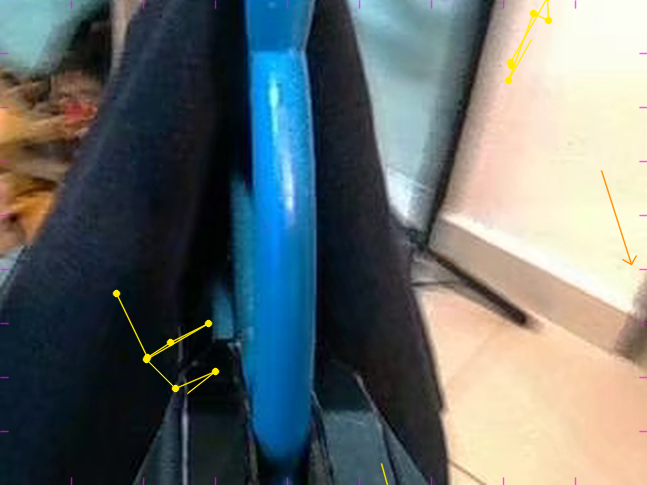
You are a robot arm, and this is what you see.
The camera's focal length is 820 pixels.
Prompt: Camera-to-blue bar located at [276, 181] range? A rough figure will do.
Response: approx. 3 in

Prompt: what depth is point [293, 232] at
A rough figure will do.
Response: approx. 3 in

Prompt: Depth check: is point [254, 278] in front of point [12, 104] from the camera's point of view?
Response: yes

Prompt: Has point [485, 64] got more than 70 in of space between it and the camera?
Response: no

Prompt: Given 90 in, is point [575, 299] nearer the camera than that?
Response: yes

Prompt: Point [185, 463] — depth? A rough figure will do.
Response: approx. 3 in

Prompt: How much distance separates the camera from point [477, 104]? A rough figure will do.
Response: approx. 47 in

